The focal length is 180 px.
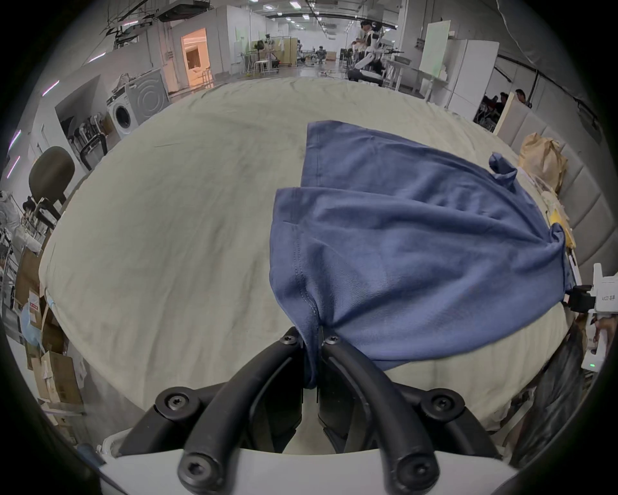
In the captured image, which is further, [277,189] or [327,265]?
[277,189]

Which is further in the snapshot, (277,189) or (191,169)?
(191,169)

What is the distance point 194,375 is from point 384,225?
198 mm

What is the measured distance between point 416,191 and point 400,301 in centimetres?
13.1

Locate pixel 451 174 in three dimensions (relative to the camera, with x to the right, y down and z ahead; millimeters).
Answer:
(216, -113, 211)

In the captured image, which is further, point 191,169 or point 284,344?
point 191,169

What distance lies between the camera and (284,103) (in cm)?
34.4

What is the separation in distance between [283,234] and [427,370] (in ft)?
0.557

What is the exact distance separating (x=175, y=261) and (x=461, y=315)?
257mm

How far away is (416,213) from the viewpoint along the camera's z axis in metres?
0.160

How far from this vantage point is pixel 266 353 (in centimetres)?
7.5

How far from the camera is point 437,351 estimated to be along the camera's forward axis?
0.109 metres

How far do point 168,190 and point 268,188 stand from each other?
0.457 ft

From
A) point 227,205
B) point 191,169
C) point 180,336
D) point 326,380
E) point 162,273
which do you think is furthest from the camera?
point 191,169

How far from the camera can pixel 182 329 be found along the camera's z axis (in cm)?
10.7

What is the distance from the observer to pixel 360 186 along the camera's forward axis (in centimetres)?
18.3

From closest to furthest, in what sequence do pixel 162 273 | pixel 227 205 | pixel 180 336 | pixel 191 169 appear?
pixel 180 336 < pixel 162 273 < pixel 227 205 < pixel 191 169

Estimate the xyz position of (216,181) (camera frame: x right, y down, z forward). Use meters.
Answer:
(-0.108, -0.077, 0.186)

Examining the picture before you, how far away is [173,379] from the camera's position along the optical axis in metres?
0.087

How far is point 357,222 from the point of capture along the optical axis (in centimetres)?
15.9

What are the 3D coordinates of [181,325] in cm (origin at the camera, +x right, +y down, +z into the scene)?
(-9.6, 5.8, 10.9)

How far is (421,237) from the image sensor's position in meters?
0.153

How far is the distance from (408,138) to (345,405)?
0.393m
